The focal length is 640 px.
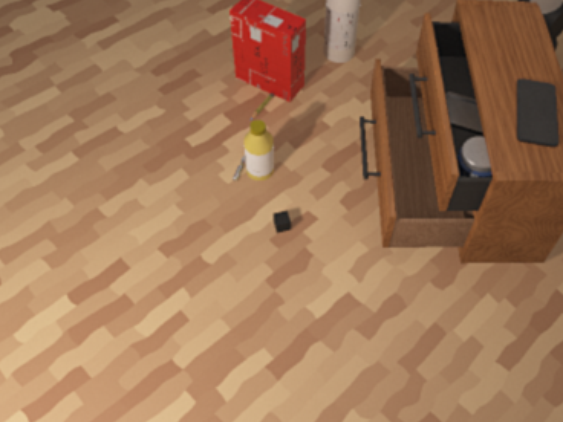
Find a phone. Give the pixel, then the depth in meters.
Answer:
(536,113), 1.039 meters

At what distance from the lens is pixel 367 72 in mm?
1485

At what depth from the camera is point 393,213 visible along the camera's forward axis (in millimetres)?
1117

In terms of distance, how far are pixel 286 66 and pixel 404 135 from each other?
292 mm

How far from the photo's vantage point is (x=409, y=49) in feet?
5.018

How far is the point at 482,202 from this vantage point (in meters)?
1.053

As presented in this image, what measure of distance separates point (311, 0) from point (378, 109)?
0.509 m

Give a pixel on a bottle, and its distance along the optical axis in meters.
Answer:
[259, 152], 1.237 meters

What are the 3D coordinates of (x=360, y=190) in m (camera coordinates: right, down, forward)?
(0.162, -0.042, 1.300)

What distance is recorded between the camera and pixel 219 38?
60.89 inches

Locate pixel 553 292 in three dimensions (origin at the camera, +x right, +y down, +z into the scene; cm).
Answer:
(51.4, 15.8, 116.5)

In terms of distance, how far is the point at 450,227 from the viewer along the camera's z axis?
1143 millimetres

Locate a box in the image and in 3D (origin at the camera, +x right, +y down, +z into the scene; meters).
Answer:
(268,46), at (-0.027, -0.344, 1.328)

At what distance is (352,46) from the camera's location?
4.840ft

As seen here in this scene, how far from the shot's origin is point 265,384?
3.576 feet

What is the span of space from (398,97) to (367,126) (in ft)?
0.344
